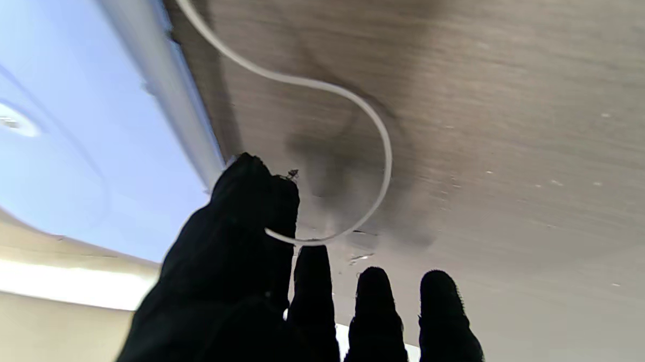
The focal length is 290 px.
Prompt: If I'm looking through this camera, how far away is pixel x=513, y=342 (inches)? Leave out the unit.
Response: 11.3

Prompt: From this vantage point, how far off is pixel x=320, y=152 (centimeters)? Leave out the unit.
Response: 13.5

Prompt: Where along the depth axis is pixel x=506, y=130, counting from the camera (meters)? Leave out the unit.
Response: 0.102

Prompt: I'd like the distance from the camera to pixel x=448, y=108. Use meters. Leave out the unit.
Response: 0.101

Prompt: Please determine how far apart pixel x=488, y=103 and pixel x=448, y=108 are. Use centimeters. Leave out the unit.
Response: 1.2

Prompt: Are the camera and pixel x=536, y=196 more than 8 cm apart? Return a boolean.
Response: True

